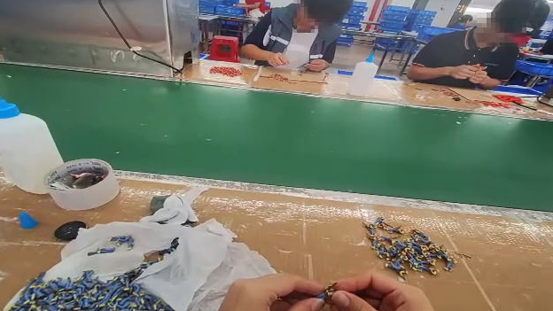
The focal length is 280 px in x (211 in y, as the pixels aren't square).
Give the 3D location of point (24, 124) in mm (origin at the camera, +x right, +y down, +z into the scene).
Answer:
(-341, -57, 373)

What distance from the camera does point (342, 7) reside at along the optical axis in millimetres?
1106

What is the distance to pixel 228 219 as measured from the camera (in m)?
0.434

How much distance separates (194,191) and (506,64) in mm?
1900

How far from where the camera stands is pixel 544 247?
46.6 centimetres

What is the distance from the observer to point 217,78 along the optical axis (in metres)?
1.076

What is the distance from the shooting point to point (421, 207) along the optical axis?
51.2cm

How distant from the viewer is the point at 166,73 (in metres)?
0.992

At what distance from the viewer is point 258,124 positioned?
1048mm

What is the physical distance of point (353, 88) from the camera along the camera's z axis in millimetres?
1053

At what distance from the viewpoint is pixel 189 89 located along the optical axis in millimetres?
1021

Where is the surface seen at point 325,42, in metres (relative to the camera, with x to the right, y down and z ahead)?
(0.243, -0.751, 1.340)

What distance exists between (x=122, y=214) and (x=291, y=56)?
154.7 centimetres

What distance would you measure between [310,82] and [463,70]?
0.775m

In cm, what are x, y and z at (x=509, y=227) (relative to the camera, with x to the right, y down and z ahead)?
(39.5, 15.8, 49.2)
